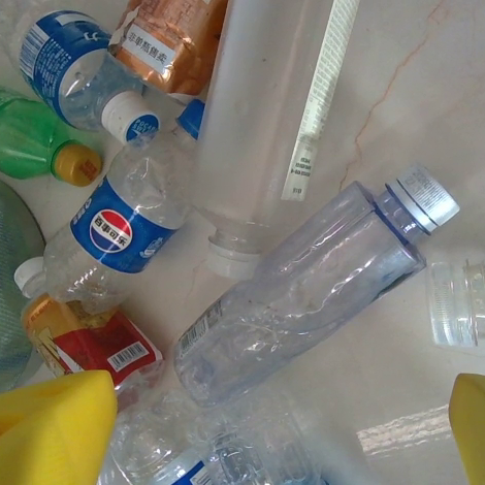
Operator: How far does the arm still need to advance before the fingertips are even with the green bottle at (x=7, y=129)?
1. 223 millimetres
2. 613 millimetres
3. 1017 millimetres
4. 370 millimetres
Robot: 1
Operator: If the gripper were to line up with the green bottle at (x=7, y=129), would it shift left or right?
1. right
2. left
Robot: 2
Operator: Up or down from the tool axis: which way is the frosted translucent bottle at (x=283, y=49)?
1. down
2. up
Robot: 2
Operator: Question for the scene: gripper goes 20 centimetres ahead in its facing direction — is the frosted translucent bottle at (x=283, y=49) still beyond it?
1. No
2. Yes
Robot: 1
